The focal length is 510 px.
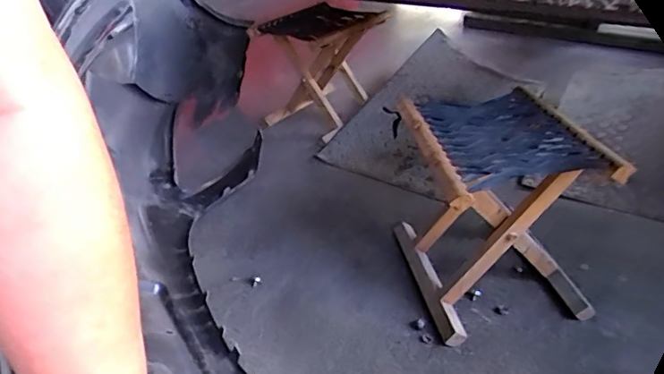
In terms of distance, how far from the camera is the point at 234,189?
128.0 centimetres

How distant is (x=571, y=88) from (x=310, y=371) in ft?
3.531

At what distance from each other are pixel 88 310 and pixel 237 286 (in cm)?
77.0

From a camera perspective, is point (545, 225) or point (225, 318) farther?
point (545, 225)

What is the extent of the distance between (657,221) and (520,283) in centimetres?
37.4

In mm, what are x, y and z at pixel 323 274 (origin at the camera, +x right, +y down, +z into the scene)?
(-18, 180, 1062)

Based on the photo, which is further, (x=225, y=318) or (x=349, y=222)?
(x=349, y=222)

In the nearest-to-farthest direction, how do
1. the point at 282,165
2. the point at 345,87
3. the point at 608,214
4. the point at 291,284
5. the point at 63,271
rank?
1. the point at 63,271
2. the point at 291,284
3. the point at 608,214
4. the point at 282,165
5. the point at 345,87

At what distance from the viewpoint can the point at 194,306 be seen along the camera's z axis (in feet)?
3.228

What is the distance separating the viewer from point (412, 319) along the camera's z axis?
3.007 feet

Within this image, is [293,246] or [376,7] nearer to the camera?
[293,246]

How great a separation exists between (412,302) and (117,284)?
739 millimetres

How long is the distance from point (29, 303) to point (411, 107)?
0.766 m

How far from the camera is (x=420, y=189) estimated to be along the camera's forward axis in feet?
4.118

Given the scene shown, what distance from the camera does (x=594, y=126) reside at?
1332mm

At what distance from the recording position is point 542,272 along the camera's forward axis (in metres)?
0.965

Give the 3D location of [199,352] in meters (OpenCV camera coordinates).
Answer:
(-0.228, 0.285, 0.885)

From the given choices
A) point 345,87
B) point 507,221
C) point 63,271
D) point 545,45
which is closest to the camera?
point 63,271

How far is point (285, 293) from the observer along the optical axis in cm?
101.4

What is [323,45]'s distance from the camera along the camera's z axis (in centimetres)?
138.8

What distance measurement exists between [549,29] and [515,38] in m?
0.147

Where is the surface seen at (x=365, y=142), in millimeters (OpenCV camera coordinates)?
(93, -123, 1424)

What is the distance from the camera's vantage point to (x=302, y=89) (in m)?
1.619
